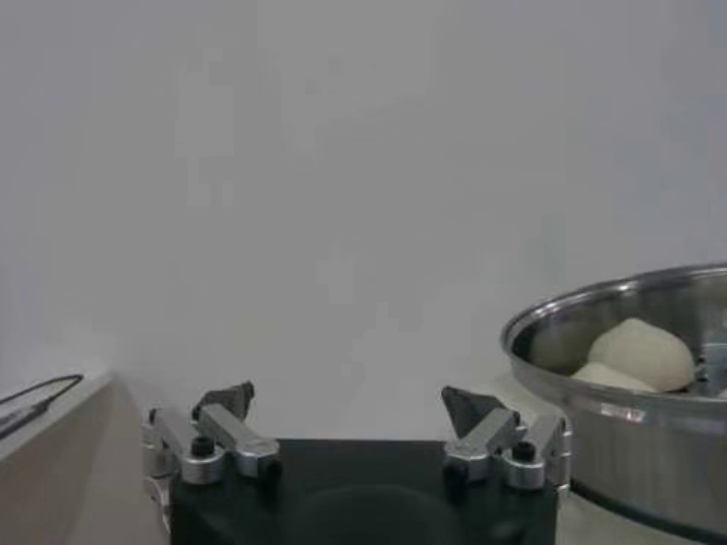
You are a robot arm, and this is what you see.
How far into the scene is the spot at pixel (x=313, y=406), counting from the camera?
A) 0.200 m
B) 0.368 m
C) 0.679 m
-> C
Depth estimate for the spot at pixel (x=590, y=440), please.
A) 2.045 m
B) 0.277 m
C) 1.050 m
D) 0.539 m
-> B
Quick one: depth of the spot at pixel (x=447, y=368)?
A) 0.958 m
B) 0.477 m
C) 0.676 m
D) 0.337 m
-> C
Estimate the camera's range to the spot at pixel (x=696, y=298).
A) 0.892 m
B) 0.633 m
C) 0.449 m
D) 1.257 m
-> C
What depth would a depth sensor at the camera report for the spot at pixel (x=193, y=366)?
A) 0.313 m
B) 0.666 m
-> B
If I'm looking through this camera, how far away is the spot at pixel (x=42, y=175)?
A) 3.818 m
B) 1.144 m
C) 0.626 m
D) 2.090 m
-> C
